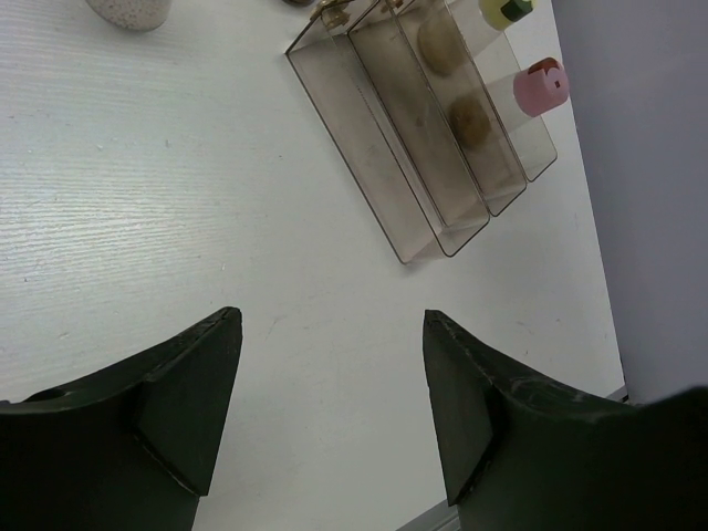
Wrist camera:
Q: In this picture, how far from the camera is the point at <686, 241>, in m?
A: 0.619
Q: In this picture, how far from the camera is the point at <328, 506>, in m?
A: 0.352
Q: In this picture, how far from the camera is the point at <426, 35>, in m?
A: 0.466
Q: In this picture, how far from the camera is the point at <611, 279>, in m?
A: 0.704
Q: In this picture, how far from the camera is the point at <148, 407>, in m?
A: 0.081
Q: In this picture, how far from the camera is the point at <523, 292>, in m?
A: 0.534
